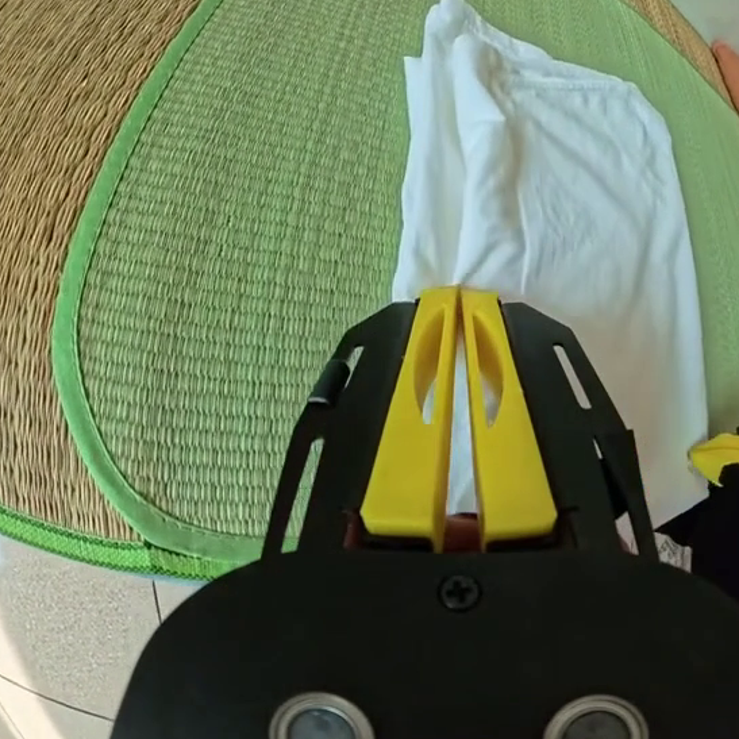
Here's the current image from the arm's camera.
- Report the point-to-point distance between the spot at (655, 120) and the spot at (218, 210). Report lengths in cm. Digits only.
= 40.1
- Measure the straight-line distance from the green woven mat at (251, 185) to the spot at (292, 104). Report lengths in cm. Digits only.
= 5.9
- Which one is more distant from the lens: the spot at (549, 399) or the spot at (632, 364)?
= spot at (632, 364)
